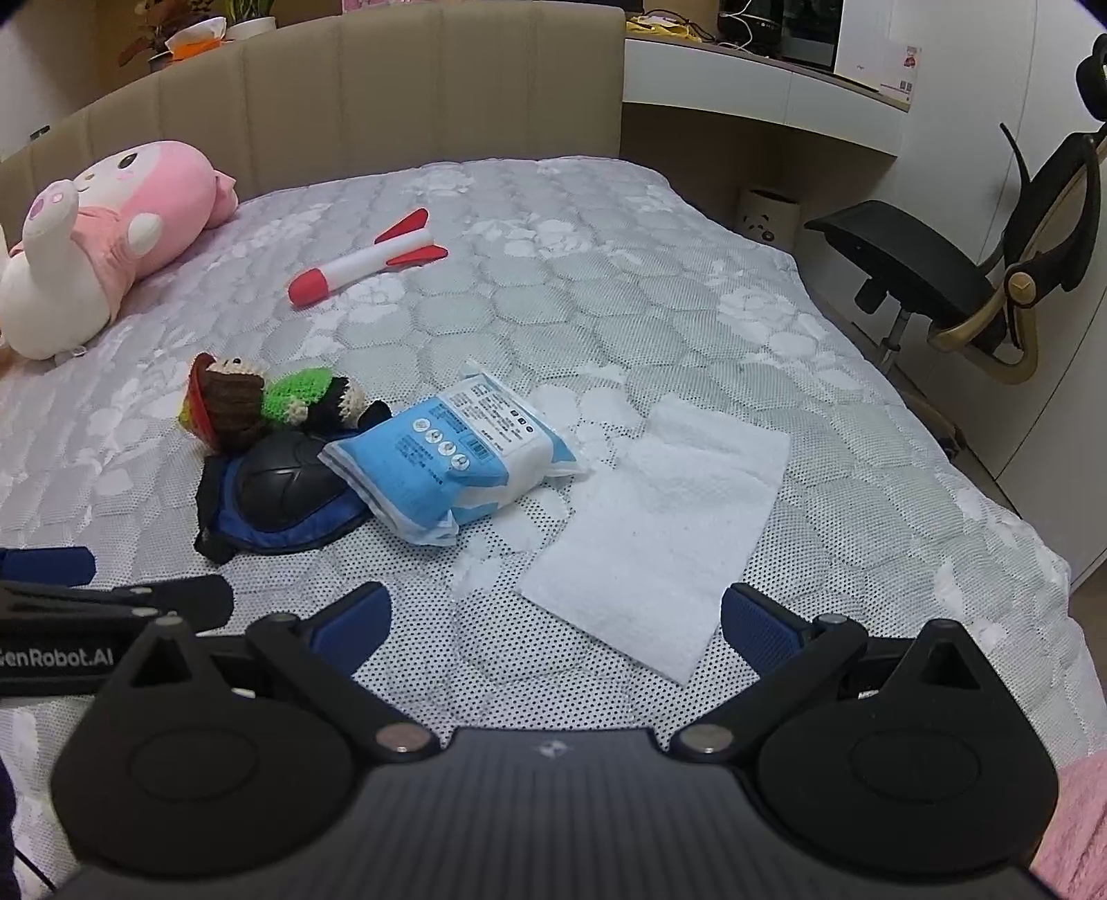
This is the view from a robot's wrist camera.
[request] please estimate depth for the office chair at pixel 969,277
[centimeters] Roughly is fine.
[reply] 74
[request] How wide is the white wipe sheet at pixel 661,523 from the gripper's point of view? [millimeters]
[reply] 106
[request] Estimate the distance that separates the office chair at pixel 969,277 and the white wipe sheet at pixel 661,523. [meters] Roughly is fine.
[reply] 0.99
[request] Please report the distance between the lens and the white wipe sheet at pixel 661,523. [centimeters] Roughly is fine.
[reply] 29
